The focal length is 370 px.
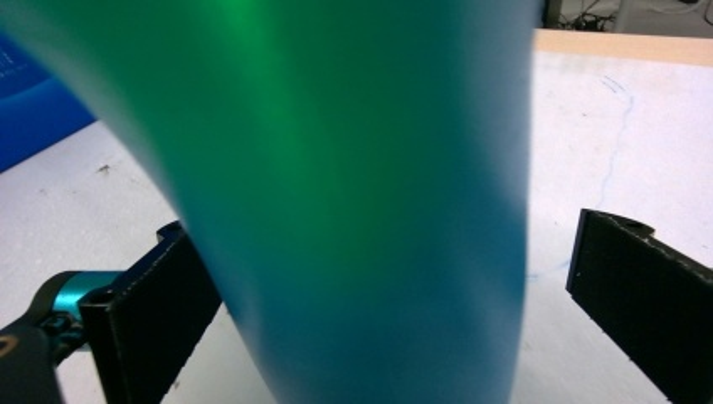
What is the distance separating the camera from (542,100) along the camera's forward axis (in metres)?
0.226

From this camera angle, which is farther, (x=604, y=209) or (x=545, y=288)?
(x=604, y=209)

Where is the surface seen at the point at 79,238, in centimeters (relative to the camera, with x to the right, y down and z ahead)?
(-16.2, 2.2, 21.3)

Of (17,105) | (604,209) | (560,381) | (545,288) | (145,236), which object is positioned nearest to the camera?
(560,381)

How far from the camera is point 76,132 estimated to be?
0.317 meters

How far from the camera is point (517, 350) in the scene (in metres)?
0.125

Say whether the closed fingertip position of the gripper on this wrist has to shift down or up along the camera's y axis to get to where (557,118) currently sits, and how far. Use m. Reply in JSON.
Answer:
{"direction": "up", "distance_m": 0.055}

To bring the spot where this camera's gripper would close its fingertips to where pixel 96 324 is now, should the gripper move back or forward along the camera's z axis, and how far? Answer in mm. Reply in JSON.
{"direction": "back", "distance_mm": 54}

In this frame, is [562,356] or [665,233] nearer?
[562,356]

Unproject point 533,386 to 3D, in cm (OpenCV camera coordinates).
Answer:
(5.8, 6.0, 11.7)

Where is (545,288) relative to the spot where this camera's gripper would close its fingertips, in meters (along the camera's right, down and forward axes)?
(0.064, 0.027, 0.028)

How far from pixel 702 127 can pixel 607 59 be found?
83 millimetres

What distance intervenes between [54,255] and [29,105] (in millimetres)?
160

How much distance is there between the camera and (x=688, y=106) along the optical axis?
19.8cm

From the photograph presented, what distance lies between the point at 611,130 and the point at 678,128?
0.099 feet

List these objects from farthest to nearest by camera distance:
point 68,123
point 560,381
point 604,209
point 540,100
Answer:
point 68,123
point 540,100
point 604,209
point 560,381

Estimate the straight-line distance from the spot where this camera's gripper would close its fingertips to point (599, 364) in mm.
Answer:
85

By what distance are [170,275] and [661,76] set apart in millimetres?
283

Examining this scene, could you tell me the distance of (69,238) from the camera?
0.214 m

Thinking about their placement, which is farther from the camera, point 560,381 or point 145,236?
point 145,236

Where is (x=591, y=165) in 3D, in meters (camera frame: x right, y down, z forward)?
(0.117, -0.018, 0.181)

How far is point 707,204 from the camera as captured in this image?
0.503 ft

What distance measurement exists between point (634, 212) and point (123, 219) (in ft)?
0.874

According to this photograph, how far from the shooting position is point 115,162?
26.8 cm

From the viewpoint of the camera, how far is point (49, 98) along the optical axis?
0.294m

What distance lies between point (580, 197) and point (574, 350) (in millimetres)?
75

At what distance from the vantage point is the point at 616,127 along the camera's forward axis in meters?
0.197
